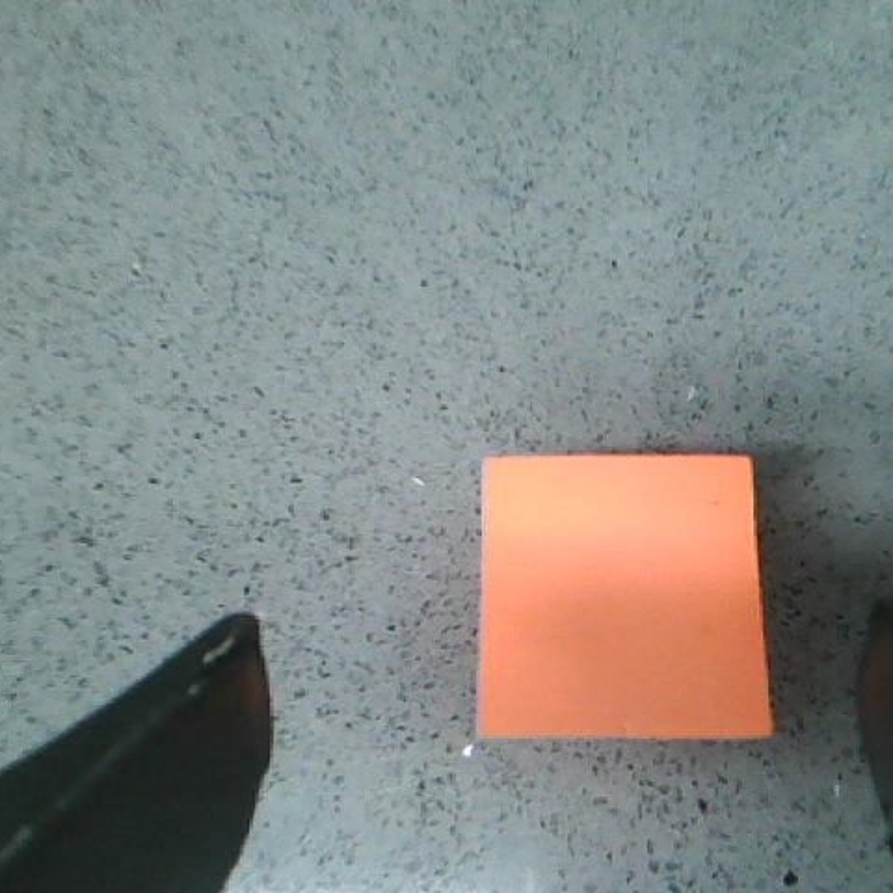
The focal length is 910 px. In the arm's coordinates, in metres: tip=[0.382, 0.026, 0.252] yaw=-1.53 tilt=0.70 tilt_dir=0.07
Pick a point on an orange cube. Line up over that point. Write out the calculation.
Orange cube: pixel (624, 596)
Spot straight below the gripper: (592, 707)
Gap right in the image ≈ 0.008 m
Gap up in the image ≈ 0.023 m
Image right, in the arm's axes = (cos(yaw), sin(yaw)) = (cos(-1.53), sin(-1.53)) = (0.041, -0.999)
Image up, in the arm's axes = (-sin(yaw), cos(yaw)) = (0.999, 0.041)
Move = gap right * image right + gap up * image up = 0.008 * (0.041, -0.999) + 0.023 * (0.999, 0.041) = (0.023, -0.007) m
New position = tip + move = (0.382, 0.026) + (0.023, -0.007) = (0.405, 0.019) m
Length of the move = sqrt(0.023^2 + (-0.007)^2) = 0.024 m
Lined up before moving (within 0.02 m)? 0.024 >= 0.02, so no
